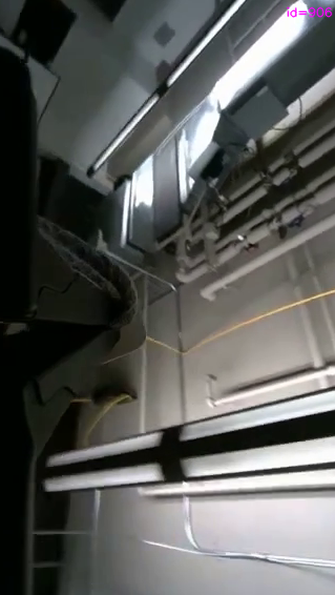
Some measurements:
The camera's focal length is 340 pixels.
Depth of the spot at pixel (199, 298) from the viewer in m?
2.51 m
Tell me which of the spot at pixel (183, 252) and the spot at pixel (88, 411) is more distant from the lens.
the spot at pixel (88, 411)
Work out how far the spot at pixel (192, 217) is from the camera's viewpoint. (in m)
2.44 m
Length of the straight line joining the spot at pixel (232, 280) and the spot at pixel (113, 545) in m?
1.96 m
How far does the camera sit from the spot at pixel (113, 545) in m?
2.33 m
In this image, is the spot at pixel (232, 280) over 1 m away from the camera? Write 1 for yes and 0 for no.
1
